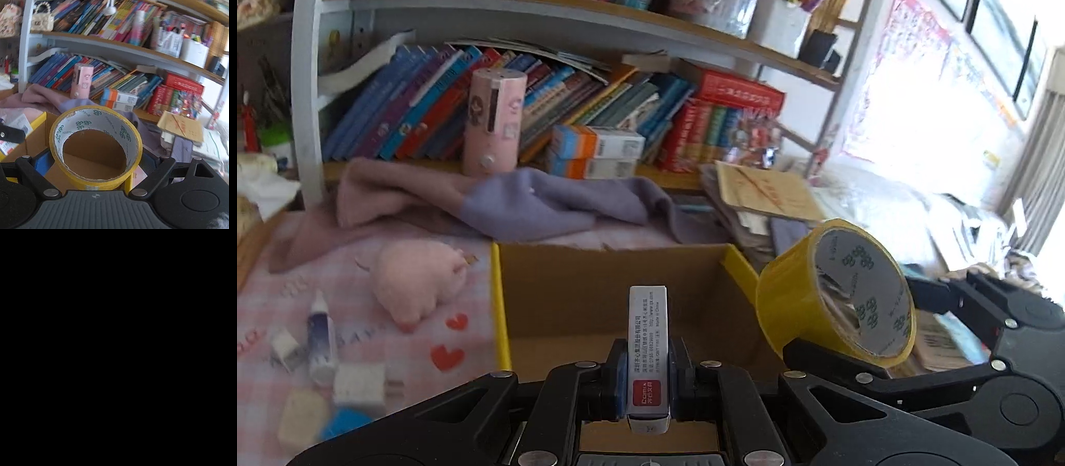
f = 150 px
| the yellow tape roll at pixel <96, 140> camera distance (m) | 0.37 |
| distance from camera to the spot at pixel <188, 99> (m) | 0.63 |
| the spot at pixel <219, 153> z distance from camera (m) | 0.44 |
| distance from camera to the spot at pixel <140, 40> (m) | 0.57 |
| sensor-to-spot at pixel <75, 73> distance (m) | 0.59 |
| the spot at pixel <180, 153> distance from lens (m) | 0.43 |
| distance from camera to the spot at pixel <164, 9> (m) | 0.52 |
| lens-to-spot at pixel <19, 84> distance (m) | 0.63 |
